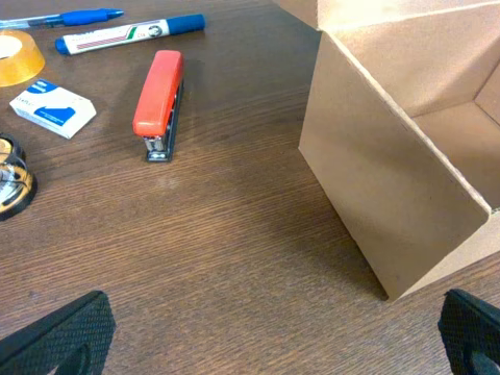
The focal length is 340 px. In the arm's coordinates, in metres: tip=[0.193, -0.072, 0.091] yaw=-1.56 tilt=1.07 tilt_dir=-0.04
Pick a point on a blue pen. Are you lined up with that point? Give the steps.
Blue pen: at (79, 17)
Where the gripper would land if lowered vertically: (260, 363)
Gap right in the picture: about -0.191 m
Gap up in the picture: about 0.298 m
Picture right, in the arm's axes = (cos(yaw), sin(yaw)) = (cos(-1.56), sin(-1.56)) = (0.011, -1.000)
Picture up, in the arm's axes = (-sin(yaw), cos(yaw)) = (1.000, 0.011)
Move = gap right * picture right + gap up * picture up = -0.191 * (0.011, -1.000) + 0.298 * (1.000, 0.011) = (0.296, 0.194) m
Target = tip + move = (0.193, -0.072) + (0.296, 0.194) = (0.489, 0.122) m
Distance to move = sqrt(0.296^2 + 0.194^2) = 0.354 m
Lined up (within 0.02 m)? 0.354 >= 0.02, so no
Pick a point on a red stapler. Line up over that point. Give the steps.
Red stapler: at (156, 115)
Where the gripper would land if lowered vertically: (260, 363)
Gap right in the picture: about -0.076 m
Gap up in the picture: about 0.139 m
Picture right, in the arm's axes = (cos(yaw), sin(yaw)) = (cos(-1.56), sin(-1.56)) = (0.011, -1.000)
Picture up, in the arm's axes = (-sin(yaw), cos(yaw)) = (1.000, 0.011)
Move = gap right * picture right + gap up * picture up = -0.076 * (0.011, -1.000) + 0.139 * (1.000, 0.011) = (0.138, 0.078) m
Target = tip + move = (0.193, -0.072) + (0.138, 0.078) = (0.331, 0.006) m
Distance to move = sqrt(0.138^2 + 0.078^2) = 0.159 m
Lined up before moving (within 0.02 m)? 0.159 >= 0.02, so no
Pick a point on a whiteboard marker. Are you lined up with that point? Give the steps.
Whiteboard marker: at (77, 43)
Where the gripper would land if lowered vertically: (260, 363)
Gap right in the picture: about -0.175 m
Gap up in the picture: about 0.252 m
Picture right, in the arm's axes = (cos(yaw), sin(yaw)) = (cos(-1.56), sin(-1.56)) = (0.011, -1.000)
Picture up, in the arm's axes = (-sin(yaw), cos(yaw)) = (1.000, 0.011)
Move = gap right * picture right + gap up * picture up = -0.175 * (0.011, -1.000) + 0.252 * (1.000, 0.011) = (0.250, 0.178) m
Target = tip + move = (0.193, -0.072) + (0.250, 0.178) = (0.443, 0.106) m
Distance to move = sqrt(0.250^2 + 0.178^2) = 0.307 m
Lined up (within 0.02 m)? 0.307 >= 0.02, so no
